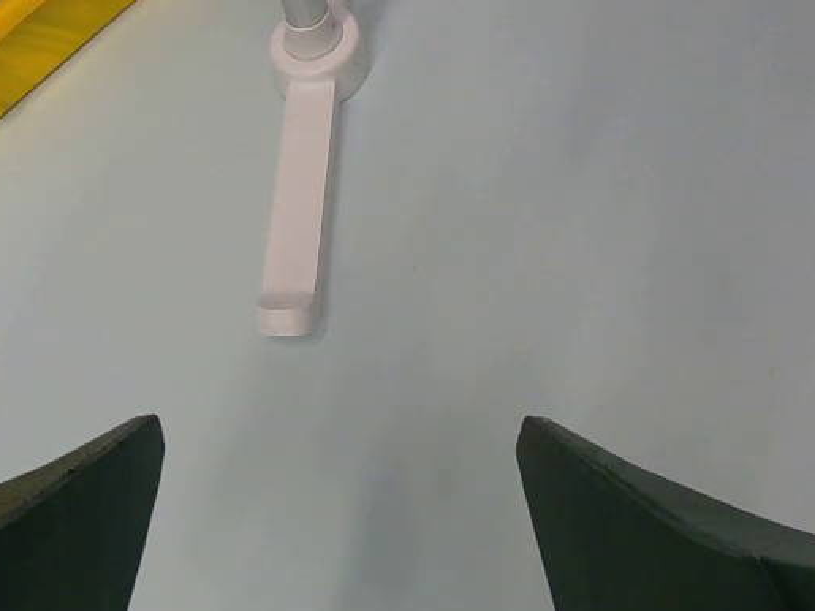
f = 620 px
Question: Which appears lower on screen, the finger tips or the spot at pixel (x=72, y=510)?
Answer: The spot at pixel (x=72, y=510) is lower in the frame.

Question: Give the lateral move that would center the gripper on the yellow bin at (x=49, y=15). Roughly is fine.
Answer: The horizontal offset in the image from the tool tip to the yellow bin is 194mm to the left.

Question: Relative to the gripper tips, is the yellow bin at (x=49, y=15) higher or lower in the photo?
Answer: The yellow bin at (x=49, y=15) is higher in the photo.

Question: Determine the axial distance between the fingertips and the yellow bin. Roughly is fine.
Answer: Projected onto the approach axis, the distance from the fingertips to the yellow bin comes to 352mm.

